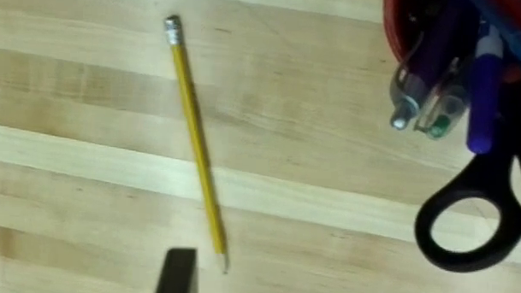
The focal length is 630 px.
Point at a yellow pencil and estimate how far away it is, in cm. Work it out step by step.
Location: (198, 142)
Endpoints: (170, 14), (224, 272)
Size in the image = √((224 − 170)² + (272 − 14)²) = 264 px
Actual size ≈ 17.8 cm
Depth = focal length × actual size / size in the image = 630 × 17.8 / 264 = 42.5 cm
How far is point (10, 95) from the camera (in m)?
0.416
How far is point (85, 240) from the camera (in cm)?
45.7
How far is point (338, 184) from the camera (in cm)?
40.6
